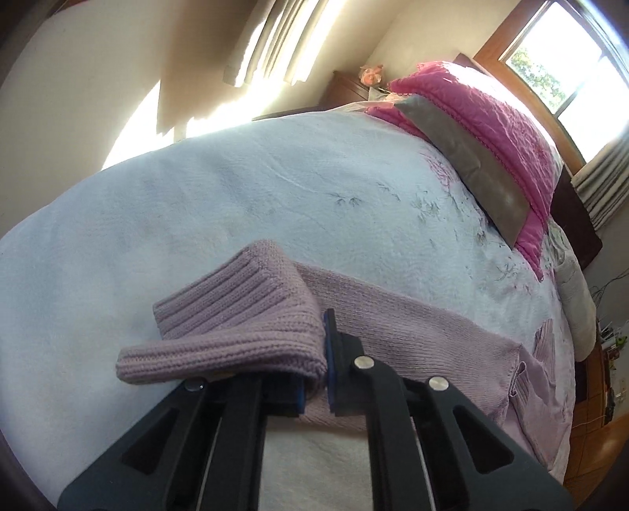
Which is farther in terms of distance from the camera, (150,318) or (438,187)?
(438,187)

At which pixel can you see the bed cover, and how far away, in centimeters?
(236, 196), 20.6 centimeters

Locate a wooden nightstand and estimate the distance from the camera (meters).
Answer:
(346, 88), 1.172 meters

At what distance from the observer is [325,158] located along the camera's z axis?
0.920 ft

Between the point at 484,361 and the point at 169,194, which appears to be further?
the point at 484,361

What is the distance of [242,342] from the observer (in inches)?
2.86

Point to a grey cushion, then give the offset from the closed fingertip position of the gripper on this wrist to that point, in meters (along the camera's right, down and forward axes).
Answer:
(471, 157), offset (0.389, -0.288, 0.343)

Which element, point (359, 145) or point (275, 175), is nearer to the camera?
point (275, 175)

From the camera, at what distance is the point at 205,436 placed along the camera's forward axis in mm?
52

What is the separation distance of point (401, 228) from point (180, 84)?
0.789 m

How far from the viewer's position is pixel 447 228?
33.3 centimetres

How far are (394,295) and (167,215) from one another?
0.665ft

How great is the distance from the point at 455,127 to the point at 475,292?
428 millimetres

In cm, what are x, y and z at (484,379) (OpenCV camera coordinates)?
(22.2, 15.9, 23.2)

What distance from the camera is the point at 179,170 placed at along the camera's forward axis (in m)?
0.198

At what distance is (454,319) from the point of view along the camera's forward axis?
9.13 inches

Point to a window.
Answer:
(570, 59)

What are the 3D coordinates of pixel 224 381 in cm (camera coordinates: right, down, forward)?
(-3.0, 4.1, 6.9)

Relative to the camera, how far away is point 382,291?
0.195 m

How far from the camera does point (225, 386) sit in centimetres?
6.7

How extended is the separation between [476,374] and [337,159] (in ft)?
1.064
